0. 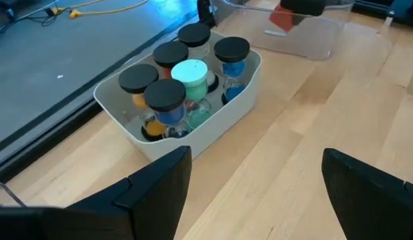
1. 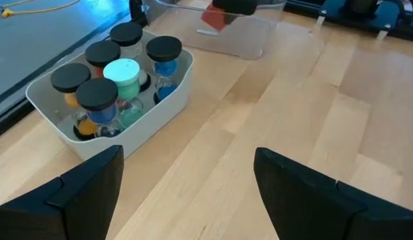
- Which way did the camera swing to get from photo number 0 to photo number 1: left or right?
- Right.
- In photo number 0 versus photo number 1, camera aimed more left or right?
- Left.
